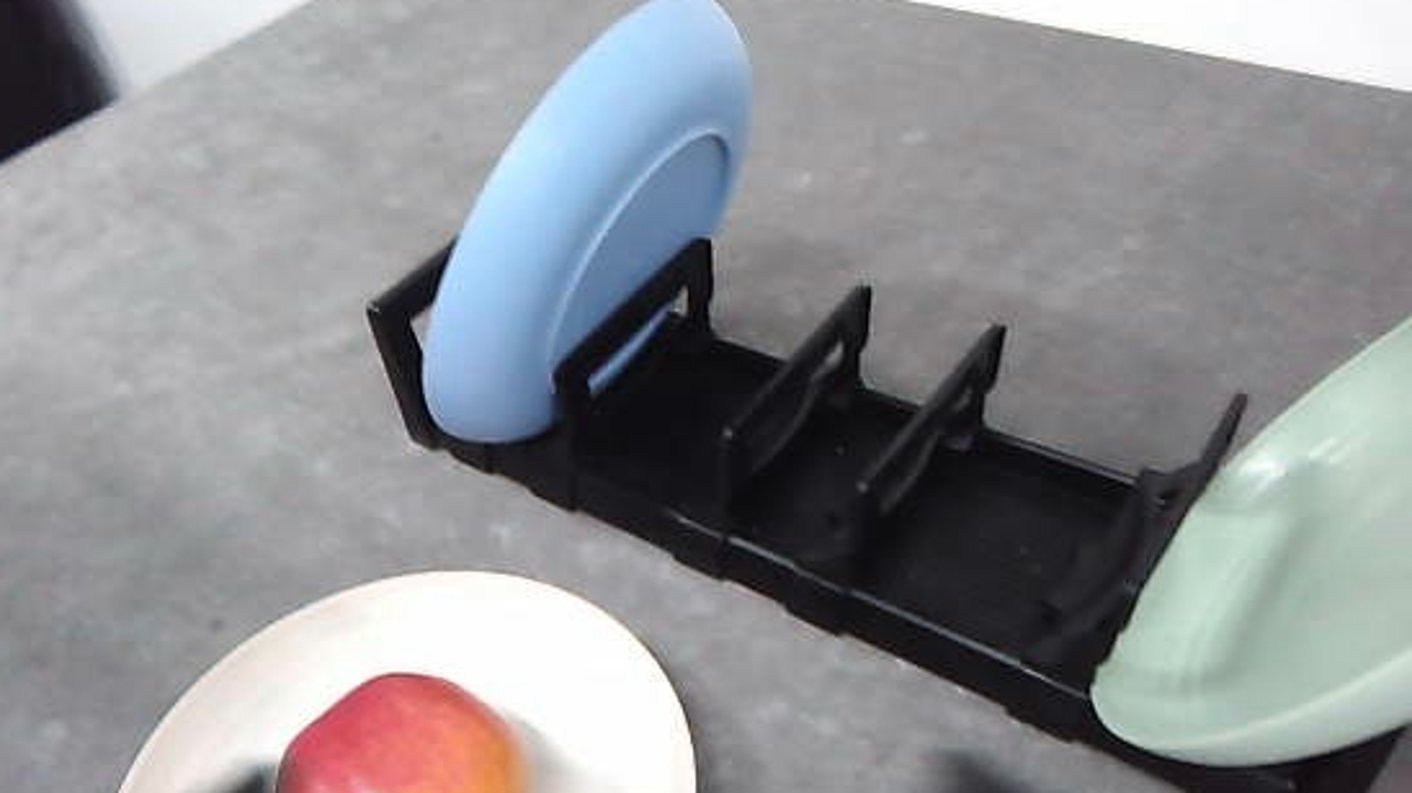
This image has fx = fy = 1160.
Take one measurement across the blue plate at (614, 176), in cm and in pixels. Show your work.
Physical size: about 18.6 cm
Opposite edges: (428, 398), (739, 33)
Apparent size = sqrt((739 - 428)^2 + (398 - 33)^2) = 480 px
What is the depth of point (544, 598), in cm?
45.2
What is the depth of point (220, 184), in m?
0.767
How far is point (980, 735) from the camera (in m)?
0.411
